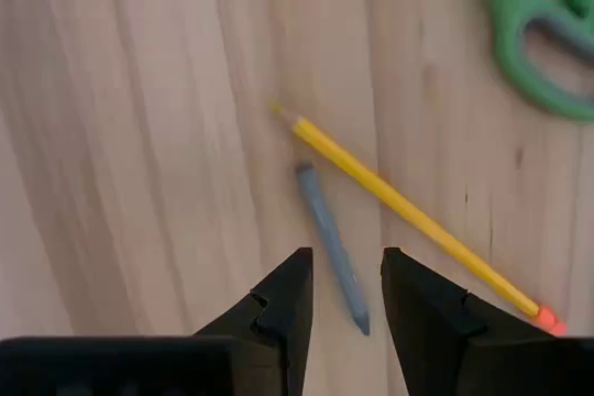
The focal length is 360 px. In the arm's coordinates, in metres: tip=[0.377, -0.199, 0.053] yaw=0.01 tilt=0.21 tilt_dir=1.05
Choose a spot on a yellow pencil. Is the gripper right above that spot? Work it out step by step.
Yellow pencil: pixel (304, 128)
Spot straight below the gripper: (329, 221)
Error right in the picture ≈ -0.011 m
Error up in the picture ≈ 0.040 m
Picture right, in the arm's axes = (cos(yaw), sin(yaw)) = (cos(0.01), sin(0.01)) = (1.000, 0.010)
Picture up, in the arm's axes = (-sin(yaw), cos(yaw)) = (-0.010, 1.000)
Move = error right * picture right + error up * picture up = -0.011 * (1.000, 0.010) + 0.040 * (-0.010, 1.000) = (-0.011, 0.040) m
Goal = tip + move = (0.377, -0.199) + (-0.011, 0.040) = (0.366, -0.159) m
Distance to move = sqrt((-0.011)^2 + 0.040^2) = 0.041 m
Lined up (within 0.02 m)? 0.041 >= 0.02, so no
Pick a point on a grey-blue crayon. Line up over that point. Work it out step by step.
Grey-blue crayon: pixel (309, 182)
Spot straight below the gripper: (329, 221)
Error right in the picture ≈ -0.009 m
Error up in the picture ≈ 0.018 m
Picture right, in the arm's axes = (cos(yaw), sin(yaw)) = (cos(0.01), sin(0.01)) = (1.000, 0.010)
Picture up, in the arm's axes = (-sin(yaw), cos(yaw)) = (-0.010, 1.000)
Move = error right * picture right + error up * picture up = -0.009 * (1.000, 0.010) + 0.018 * (-0.010, 1.000) = (-0.009, 0.018) m
Goal = tip + move = (0.377, -0.199) + (-0.009, 0.018) = (0.368, -0.181) m
Distance to move = sqrt((-0.009)^2 + 0.018^2) = 0.02012 m
Lined up already (within 0.02 m)? 0.02012 >= 0.02, so no
